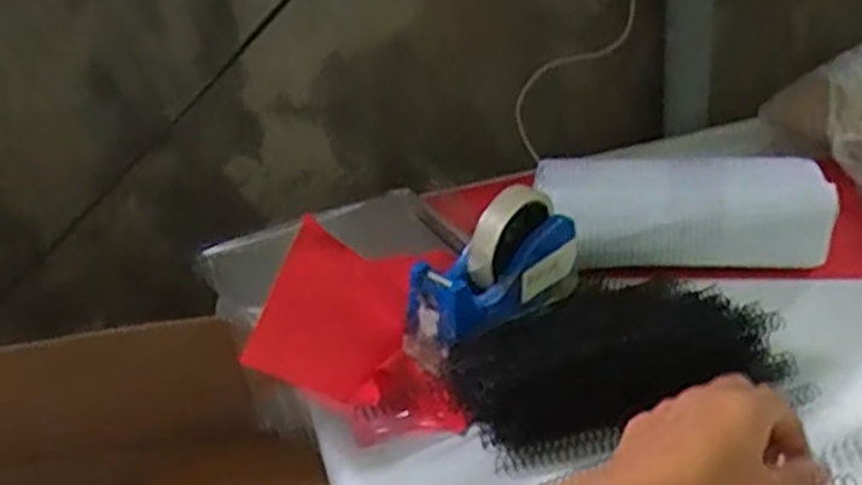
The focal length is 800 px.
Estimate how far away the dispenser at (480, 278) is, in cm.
61.5
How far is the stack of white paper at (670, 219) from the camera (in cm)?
72.4
